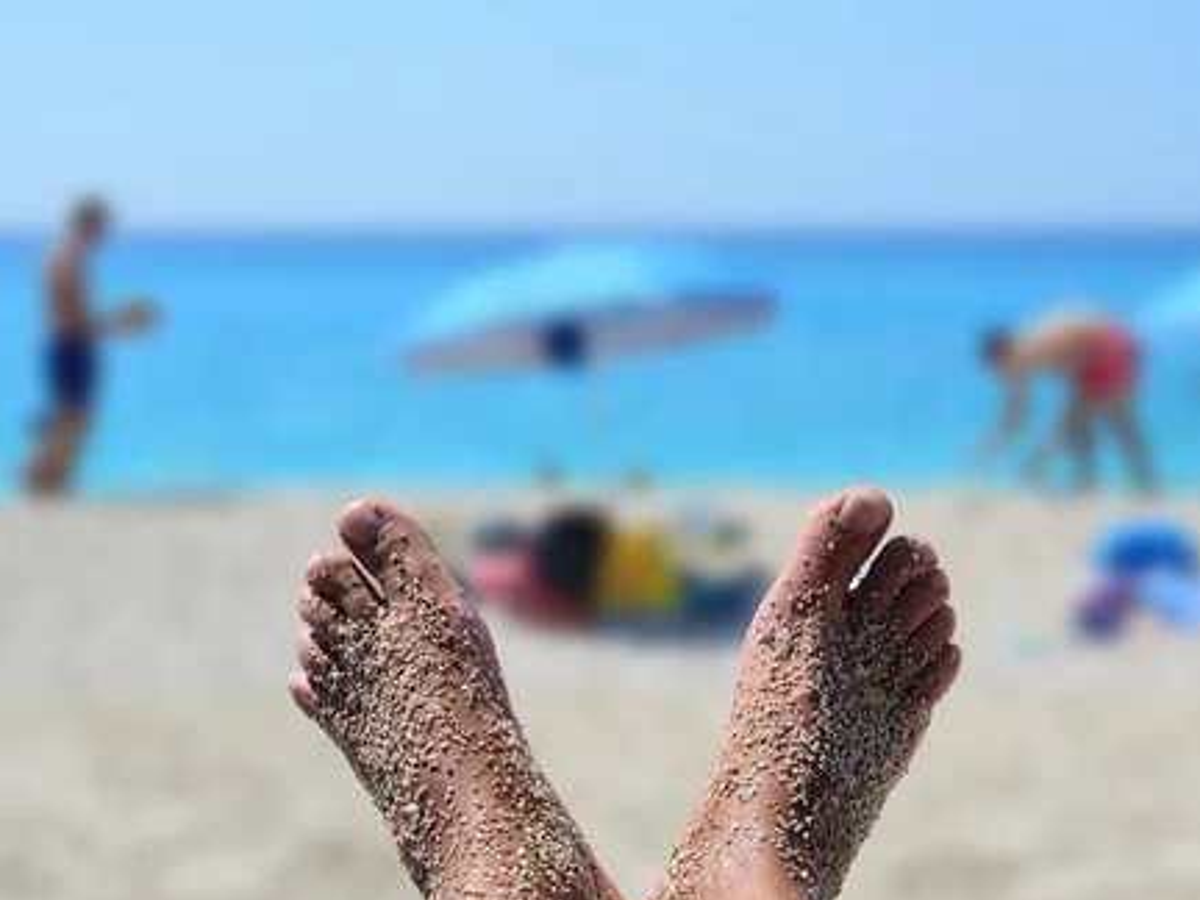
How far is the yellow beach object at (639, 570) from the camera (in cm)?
578.9
